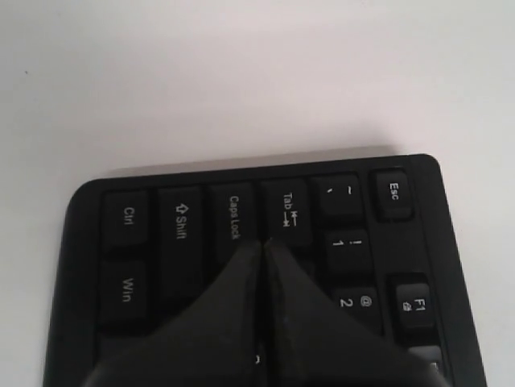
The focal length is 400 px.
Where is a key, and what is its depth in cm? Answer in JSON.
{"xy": [286, 203], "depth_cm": 13.8}
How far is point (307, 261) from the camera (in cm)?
13.3
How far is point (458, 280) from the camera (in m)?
0.132
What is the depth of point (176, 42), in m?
0.176
